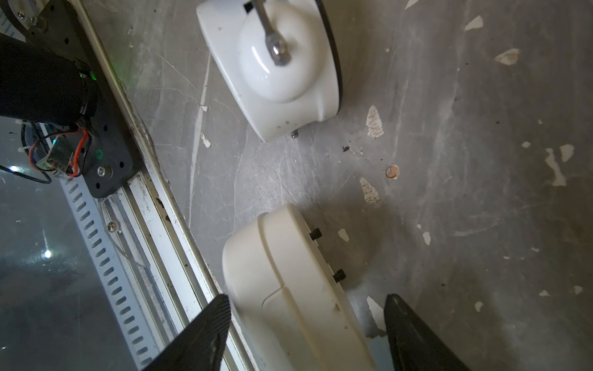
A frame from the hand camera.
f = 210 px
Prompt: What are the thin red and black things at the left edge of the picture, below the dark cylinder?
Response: They are electrical wires.

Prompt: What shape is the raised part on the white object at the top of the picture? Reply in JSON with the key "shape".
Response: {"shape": "round dome"}

Prompt: Vertical misalignment, gripper frame, to the spot seen at column 288, row 289: how much and which way, in mm?
Response: 16 up

Prompt: How far do I need to slide sideways to line up with the spot seen at column 288, row 289, in mm?
Response: 6 to the left

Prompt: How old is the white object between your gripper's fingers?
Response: I can't tell its age from the photo.

